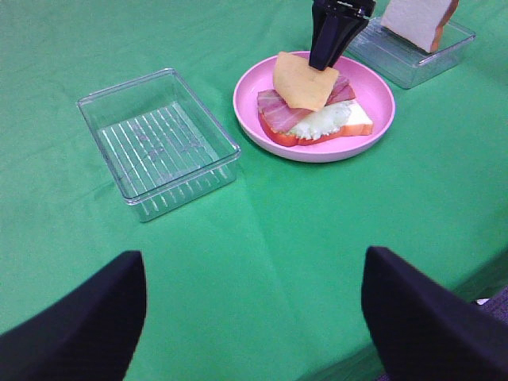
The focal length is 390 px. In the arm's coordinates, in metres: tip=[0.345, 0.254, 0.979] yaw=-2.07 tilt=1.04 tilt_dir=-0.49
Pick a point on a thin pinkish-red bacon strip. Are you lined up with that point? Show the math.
Thin pinkish-red bacon strip: pixel (281, 117)
Going straight down, the gripper lands: below the picture
Gap right in the picture ≈ 0.038 m
Gap up in the picture ≈ 0.316 m
Picture right, in the arm's axes = (cos(yaw), sin(yaw)) = (cos(-2.07), sin(-2.07)) = (-0.479, -0.878)
Picture up, in the arm's axes = (-sin(yaw), cos(yaw)) = (0.878, -0.479)
Move = gap right × picture right + gap up × picture up = 0.038 × (-0.479, -0.878) + 0.316 × (0.878, -0.479) = (0.259, -0.185) m
Target = tip + move = (0.345, 0.254) + (0.259, -0.185) = (0.604, 0.069) m
Length of the move = √(0.259² + (-0.185)²) = 0.318 m
Lined up (within 0.02 m)? 0.318 ≥ 0.02, so no
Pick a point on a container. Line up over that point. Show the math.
Container: pixel (168, 152)
Going straight down, the gripper lands: below the picture
Gap right in the picture ≈ -0.104 m
Gap up in the picture ≈ 0.281 m
Picture right, in the arm's axes = (cos(yaw), sin(yaw)) = (cos(-2.07), sin(-2.07)) = (-0.479, -0.878)
Picture up, in the arm's axes = (-sin(yaw), cos(yaw)) = (0.878, -0.479)
Move = gap right × picture right + gap up × picture up = -0.104 × (-0.479, -0.878) + 0.281 × (0.878, -0.479) = (0.297, -0.043) m
Target = tip + move = (0.345, 0.254) + (0.297, -0.043) = (0.642, 0.211) m
Length of the move = √(0.297² + (-0.043)²) = 0.300 m
Lined up before moving (within 0.02 m)? 0.300 ≥ 0.02, so no
